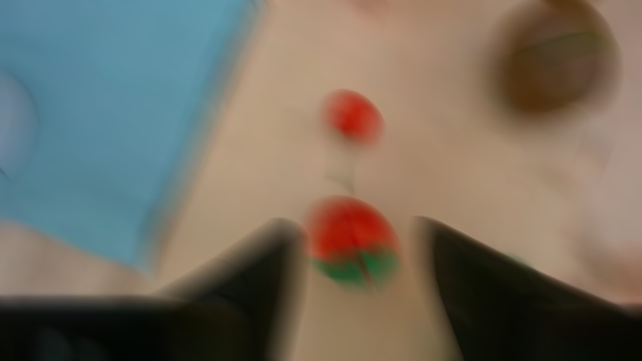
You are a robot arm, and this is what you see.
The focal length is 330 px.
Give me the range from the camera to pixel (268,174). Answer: 8.1 inches
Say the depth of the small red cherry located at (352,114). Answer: 7.5 inches
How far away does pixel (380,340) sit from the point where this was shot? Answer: 7.3 inches
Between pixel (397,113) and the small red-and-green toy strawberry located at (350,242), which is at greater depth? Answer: Pixel (397,113)
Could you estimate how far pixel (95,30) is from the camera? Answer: 8.8 inches
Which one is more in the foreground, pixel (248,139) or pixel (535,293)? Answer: Pixel (535,293)
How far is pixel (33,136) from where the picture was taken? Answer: 8.3 inches
